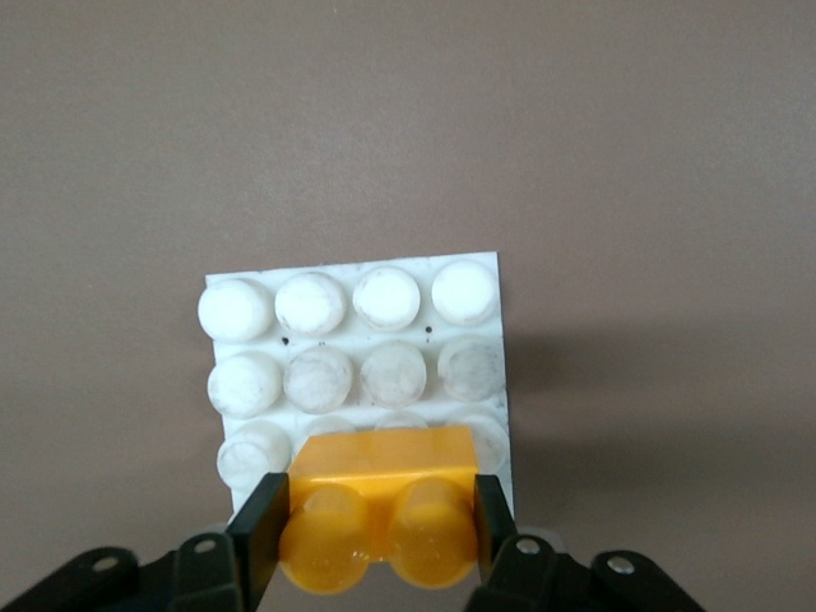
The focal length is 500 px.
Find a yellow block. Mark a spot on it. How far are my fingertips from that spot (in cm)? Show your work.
Where the fingertips would meet: at (380, 498), depth: about 16.4 cm
Yellow block: at (378, 496), depth: about 15.0 cm
Forward = object depth - fingertip depth = 15.0 - 16.4 = -1.4 cm
Right of the fingertips: about 0.0 cm
Down from the fingertips: about -0.6 cm
Total distance = sqrt(forward^2 + right^2 + down^2) = sqrt((-1.4)^2 + 0.0^2 + (-0.6)^2) = 1.5 cm
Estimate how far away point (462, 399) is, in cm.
20.2
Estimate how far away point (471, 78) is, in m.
0.210
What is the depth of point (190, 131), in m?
0.214
